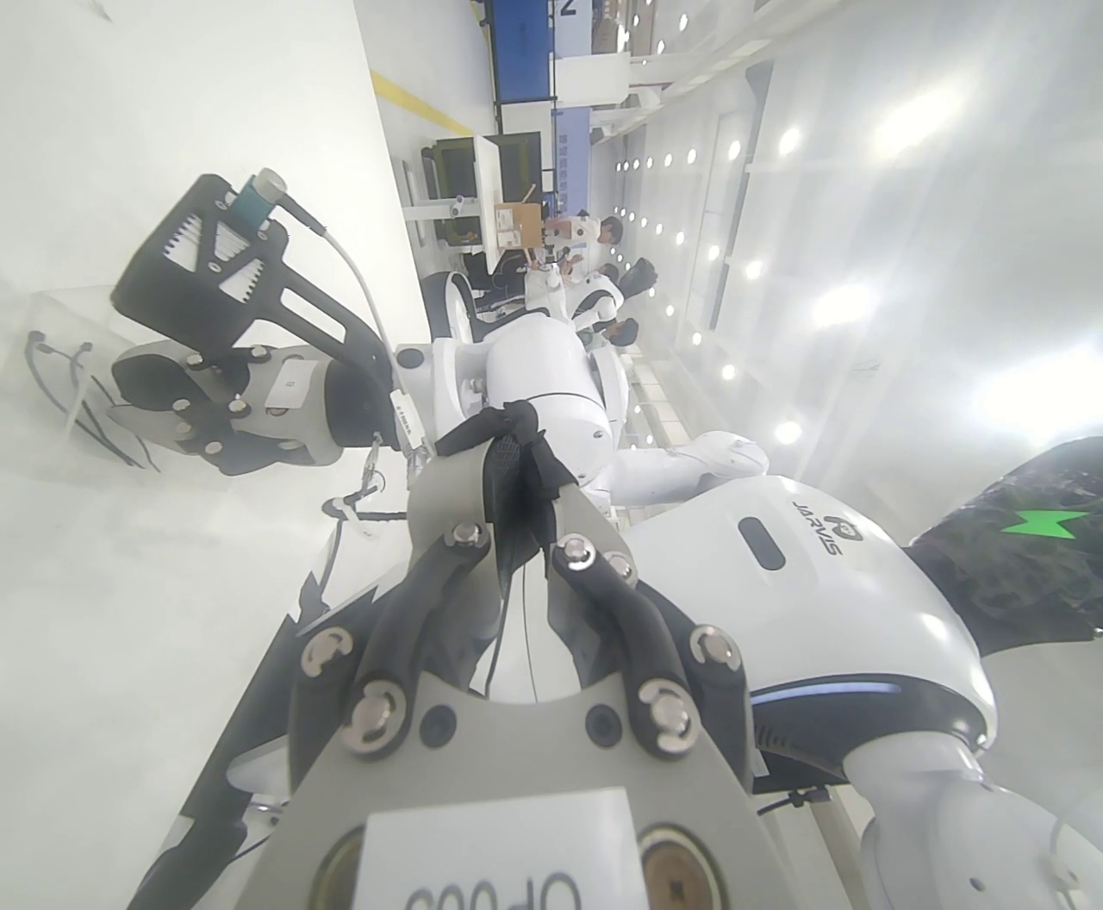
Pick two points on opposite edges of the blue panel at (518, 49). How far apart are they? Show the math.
Actual span: about 61.9 cm
Edges: (495, 51), (549, 48)
Span in pixels = sqrt((549 - 495)^2 + (51 - 48)^2) = 54 px
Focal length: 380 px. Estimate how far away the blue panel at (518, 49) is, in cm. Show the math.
Distance = focal length * actual span / span in pixels = 380 * 61.9 / 54 = 435.6 cm
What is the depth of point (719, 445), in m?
0.616
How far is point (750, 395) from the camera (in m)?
5.164
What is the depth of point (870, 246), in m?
3.609
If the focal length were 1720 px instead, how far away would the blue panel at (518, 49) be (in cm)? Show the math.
Distance = focal length * actual span / span in pixels = 1720 * 61.9 / 54 = 1971.6 cm
